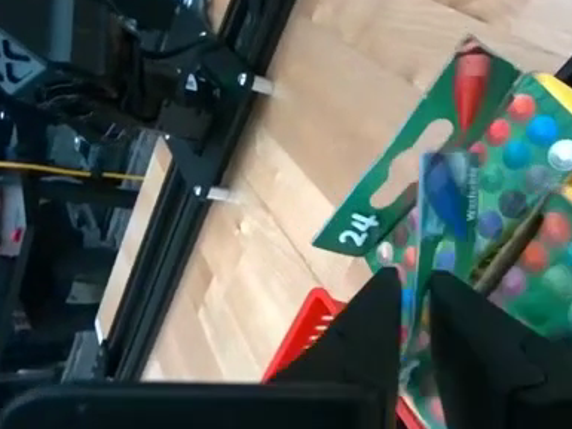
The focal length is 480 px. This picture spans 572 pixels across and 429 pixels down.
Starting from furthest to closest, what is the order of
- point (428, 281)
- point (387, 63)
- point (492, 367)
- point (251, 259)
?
point (251, 259) > point (387, 63) > point (428, 281) > point (492, 367)

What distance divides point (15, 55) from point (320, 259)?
0.224 metres

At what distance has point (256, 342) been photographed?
380 mm

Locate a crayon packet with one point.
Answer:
(470, 169)

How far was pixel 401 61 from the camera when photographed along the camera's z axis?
0.285 meters

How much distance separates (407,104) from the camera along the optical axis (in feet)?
0.908

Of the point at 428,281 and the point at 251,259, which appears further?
the point at 251,259

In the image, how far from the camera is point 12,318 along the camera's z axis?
1.956 meters

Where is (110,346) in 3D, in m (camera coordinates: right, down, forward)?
(-0.199, 0.154, 0.599)

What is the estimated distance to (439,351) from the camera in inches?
3.47

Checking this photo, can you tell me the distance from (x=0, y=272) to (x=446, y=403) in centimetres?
207.4

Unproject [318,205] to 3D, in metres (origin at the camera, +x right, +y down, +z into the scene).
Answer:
(0.024, -0.006, 0.337)

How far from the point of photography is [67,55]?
12.34 inches

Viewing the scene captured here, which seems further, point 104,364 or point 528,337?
point 104,364

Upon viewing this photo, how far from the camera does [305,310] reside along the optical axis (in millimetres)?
240

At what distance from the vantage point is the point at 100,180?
2215 mm

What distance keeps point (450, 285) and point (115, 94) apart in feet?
1.059

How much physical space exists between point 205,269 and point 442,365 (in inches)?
15.42
